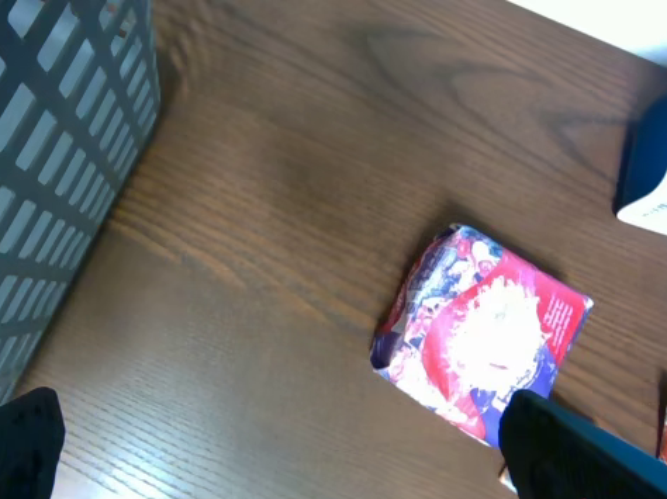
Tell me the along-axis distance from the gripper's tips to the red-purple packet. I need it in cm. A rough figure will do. Around 19 cm forward.
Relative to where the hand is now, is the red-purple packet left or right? Right, judging by the image.
